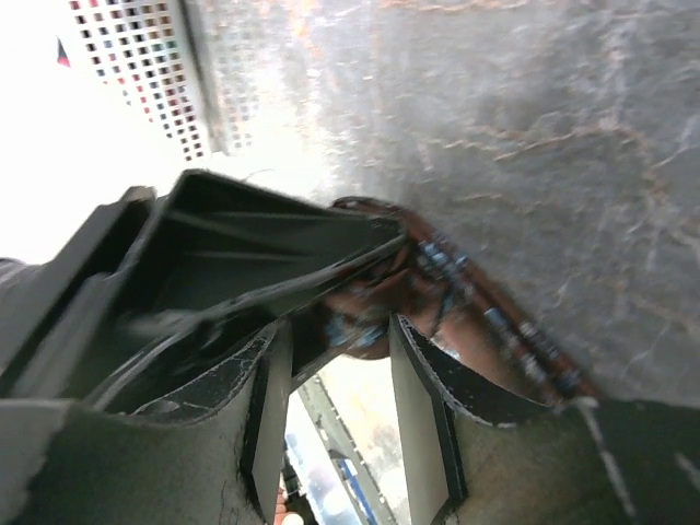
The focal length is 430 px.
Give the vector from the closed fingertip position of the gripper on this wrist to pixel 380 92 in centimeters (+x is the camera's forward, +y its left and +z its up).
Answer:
(0.2, -1.3, 8.1)

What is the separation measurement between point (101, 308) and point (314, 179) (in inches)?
6.05

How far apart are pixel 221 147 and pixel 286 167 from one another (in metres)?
0.220

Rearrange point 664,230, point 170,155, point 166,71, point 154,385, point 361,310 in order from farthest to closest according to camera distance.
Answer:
1. point 170,155
2. point 166,71
3. point 361,310
4. point 154,385
5. point 664,230

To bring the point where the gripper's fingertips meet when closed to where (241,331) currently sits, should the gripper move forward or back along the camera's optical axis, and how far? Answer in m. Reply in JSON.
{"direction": "back", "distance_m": 0.023}

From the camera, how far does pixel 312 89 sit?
0.667 ft

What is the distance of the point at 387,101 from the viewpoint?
149 millimetres

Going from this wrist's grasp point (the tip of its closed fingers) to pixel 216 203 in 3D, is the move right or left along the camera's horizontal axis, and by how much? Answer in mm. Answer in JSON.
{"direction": "left", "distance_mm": 45}

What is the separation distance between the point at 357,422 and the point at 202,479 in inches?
11.37

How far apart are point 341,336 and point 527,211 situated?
0.247ft

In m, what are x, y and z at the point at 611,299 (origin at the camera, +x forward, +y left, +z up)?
(0.095, -0.059, -0.008)

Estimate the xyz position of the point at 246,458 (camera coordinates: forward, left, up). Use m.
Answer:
(0.077, 0.018, -0.035)

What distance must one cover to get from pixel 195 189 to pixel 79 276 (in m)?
0.048

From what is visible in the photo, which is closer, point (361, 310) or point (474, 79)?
point (474, 79)

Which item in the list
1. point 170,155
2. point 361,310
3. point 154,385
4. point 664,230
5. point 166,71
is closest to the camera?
point 664,230

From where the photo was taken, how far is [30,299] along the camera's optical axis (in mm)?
108

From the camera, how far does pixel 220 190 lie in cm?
14.9

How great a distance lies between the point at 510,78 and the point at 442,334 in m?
0.090

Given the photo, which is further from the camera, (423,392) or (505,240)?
(505,240)

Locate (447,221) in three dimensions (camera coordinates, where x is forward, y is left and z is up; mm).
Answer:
(141, -33, 14)

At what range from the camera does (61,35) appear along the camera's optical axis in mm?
350

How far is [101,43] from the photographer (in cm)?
36.9

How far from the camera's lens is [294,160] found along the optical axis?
259mm

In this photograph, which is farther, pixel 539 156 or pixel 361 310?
pixel 361 310

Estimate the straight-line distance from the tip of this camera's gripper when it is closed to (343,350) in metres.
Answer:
0.012

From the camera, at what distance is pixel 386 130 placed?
0.156 m

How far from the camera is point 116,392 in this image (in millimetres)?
99
